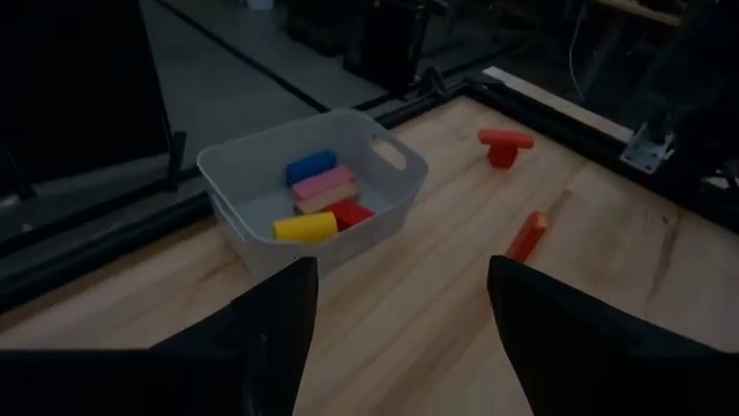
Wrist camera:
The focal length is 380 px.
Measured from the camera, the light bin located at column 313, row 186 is 0.42 m away.
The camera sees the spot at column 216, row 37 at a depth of 2.59 m.
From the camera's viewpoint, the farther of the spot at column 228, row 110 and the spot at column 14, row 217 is the spot at column 228, row 110.
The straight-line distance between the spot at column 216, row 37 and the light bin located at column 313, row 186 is 2.68 m.
